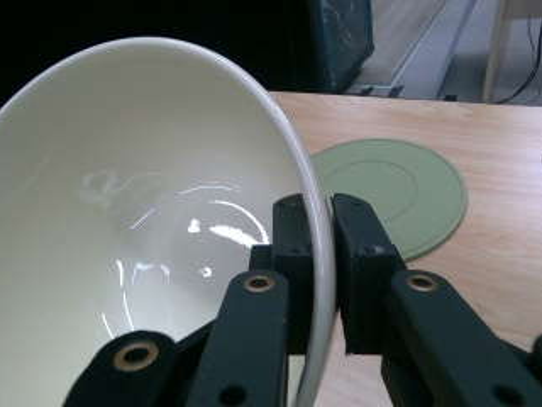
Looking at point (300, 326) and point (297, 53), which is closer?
point (300, 326)

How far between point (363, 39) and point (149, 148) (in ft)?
6.04

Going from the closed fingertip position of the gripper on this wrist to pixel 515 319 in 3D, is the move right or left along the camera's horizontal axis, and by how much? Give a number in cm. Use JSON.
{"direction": "right", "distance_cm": 13.3}

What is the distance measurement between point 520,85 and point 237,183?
1.64 metres

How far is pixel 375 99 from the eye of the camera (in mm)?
437

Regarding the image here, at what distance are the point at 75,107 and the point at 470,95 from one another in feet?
5.22

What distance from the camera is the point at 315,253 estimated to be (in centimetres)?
7.9

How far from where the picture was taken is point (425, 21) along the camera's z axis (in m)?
2.08

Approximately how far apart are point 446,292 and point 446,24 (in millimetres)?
2368

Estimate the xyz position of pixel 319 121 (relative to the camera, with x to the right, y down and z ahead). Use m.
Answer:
(0.057, -0.097, 0.431)

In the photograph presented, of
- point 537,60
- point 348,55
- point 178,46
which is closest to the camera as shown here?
point 178,46

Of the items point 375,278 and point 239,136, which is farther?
point 239,136

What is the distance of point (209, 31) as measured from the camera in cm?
131.0

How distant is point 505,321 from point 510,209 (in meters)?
0.10

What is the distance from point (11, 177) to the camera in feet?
0.55

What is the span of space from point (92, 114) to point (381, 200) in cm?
22.5

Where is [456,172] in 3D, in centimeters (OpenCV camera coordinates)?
(16.0, -2.7, 30.9)

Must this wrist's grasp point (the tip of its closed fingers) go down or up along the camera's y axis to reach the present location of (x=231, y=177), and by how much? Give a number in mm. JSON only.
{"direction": "up", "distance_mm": 19}

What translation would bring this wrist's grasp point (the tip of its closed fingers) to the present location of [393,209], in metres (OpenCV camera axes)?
(0.086, -0.002, 0.184)

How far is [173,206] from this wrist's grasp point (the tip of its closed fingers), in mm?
95

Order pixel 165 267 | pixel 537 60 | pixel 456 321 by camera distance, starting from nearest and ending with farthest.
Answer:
pixel 456 321 < pixel 165 267 < pixel 537 60

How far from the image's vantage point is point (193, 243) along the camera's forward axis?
179 mm

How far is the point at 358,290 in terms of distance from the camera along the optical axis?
0.241 ft

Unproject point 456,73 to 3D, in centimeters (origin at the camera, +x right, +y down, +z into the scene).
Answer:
(81.5, -56.9, 156.9)

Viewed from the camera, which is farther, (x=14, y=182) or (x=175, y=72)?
(x=14, y=182)

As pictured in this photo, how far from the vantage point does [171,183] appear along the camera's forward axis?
18.3cm

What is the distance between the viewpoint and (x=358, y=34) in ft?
5.64
